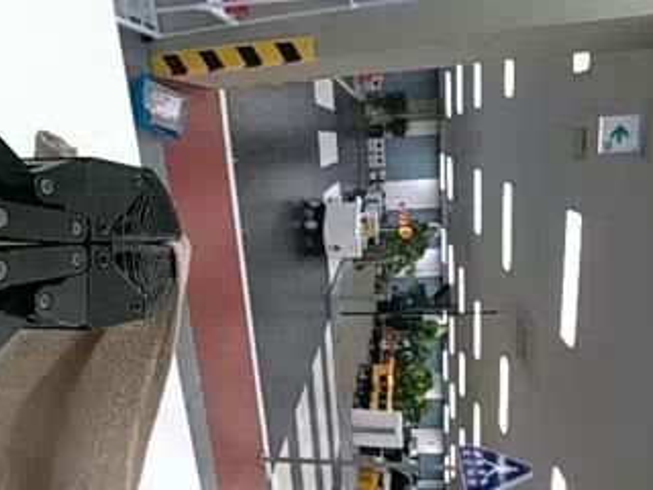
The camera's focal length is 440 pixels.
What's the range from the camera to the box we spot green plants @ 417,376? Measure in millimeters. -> Approx. 10693 millimeters.
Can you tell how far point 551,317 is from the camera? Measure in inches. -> Approx. 179.0 inches.
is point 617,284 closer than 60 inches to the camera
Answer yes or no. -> No.
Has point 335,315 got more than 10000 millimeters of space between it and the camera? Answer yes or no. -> No.
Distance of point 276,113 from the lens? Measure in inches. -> Approx. 174.7 inches.
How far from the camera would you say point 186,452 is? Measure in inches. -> Approx. 28.8 inches.
